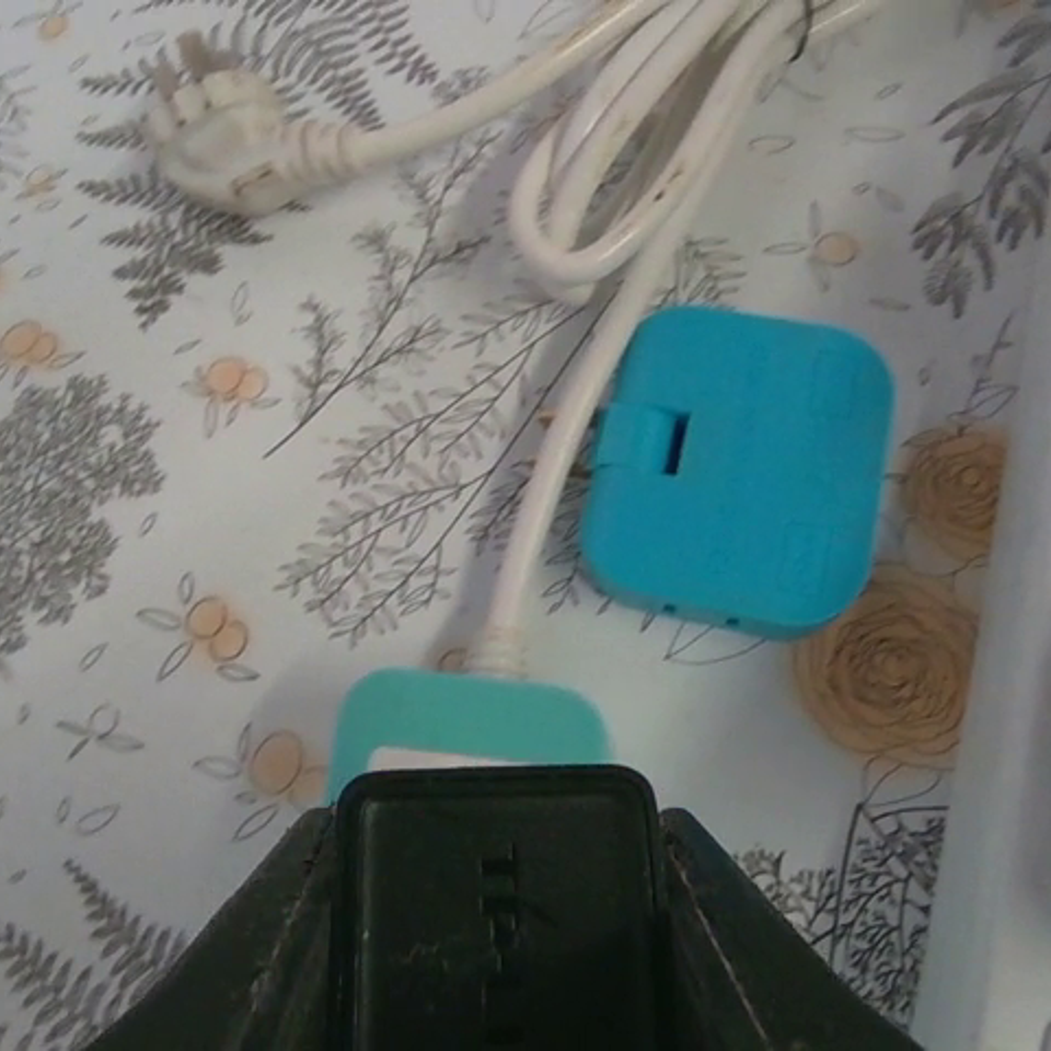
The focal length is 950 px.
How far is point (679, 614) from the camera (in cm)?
19.3
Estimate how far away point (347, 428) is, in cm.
22.4
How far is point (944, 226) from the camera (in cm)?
22.0
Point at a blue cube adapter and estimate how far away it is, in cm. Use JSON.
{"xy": [745, 417], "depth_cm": 19.3}
